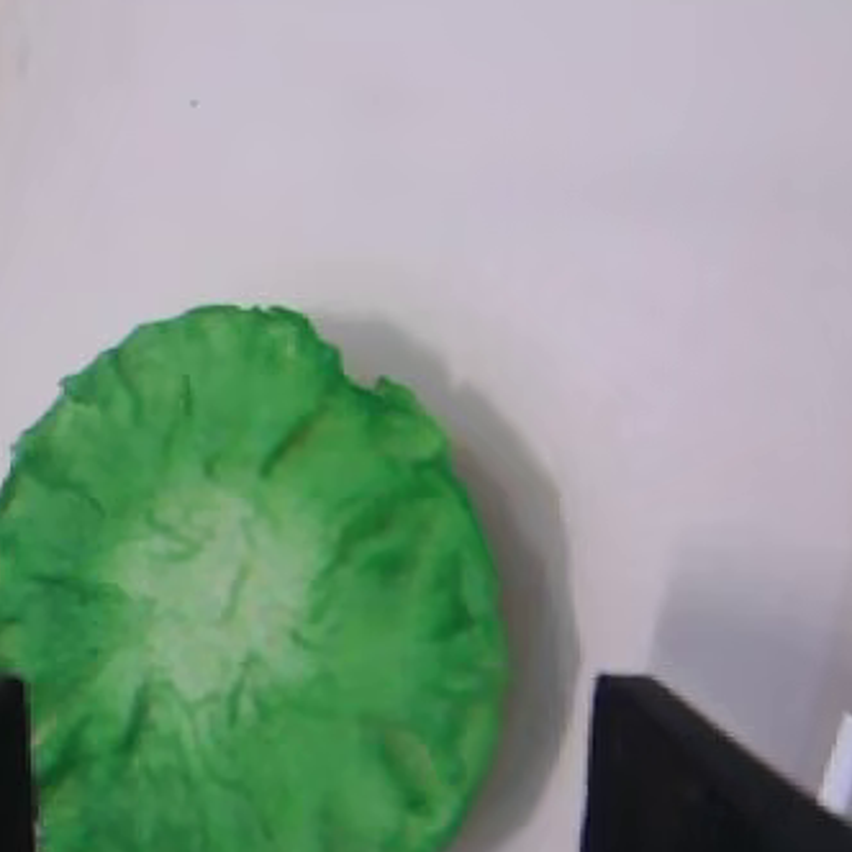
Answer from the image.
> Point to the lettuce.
column 239, row 630
